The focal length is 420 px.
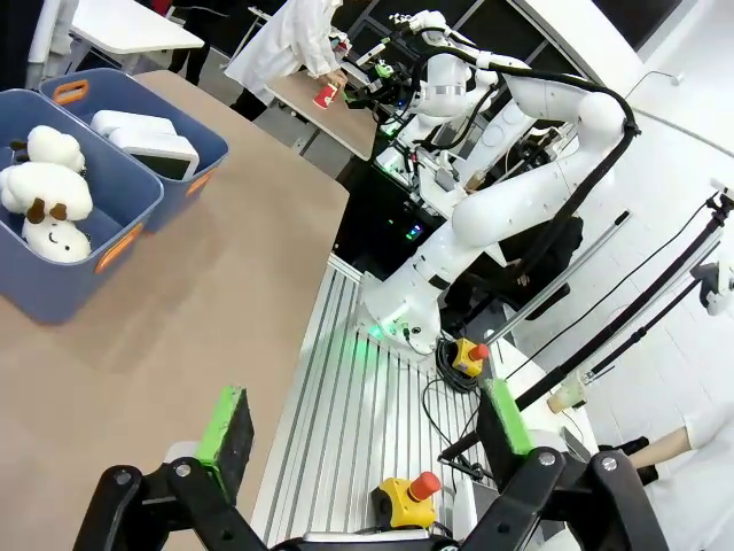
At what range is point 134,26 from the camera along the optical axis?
998 mm

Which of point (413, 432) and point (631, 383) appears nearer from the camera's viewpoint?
point (413, 432)

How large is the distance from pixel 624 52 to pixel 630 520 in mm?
4741

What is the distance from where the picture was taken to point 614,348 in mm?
2281

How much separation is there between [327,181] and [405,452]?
0.641 metres

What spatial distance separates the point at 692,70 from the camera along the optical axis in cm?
249.7

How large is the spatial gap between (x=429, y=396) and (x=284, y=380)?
1.646ft

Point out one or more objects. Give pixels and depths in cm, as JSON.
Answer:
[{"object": "clocks", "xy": [143, 137], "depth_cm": 47.6}]

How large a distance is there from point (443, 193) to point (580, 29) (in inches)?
111.59

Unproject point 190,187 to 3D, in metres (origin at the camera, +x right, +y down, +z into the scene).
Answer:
(-0.230, -0.123, 0.504)

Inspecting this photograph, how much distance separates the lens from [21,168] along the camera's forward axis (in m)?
0.316

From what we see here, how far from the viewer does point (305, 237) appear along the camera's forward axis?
2.451ft

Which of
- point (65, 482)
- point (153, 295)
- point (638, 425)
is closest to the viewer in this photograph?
point (65, 482)

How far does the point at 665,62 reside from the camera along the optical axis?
2.917 meters

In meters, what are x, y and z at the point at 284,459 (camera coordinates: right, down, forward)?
(-0.120, 0.261, 0.566)

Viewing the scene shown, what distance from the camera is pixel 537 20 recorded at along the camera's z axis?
334.5 cm

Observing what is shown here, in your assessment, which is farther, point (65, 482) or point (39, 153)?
point (39, 153)

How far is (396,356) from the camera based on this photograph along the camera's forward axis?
93.4 cm
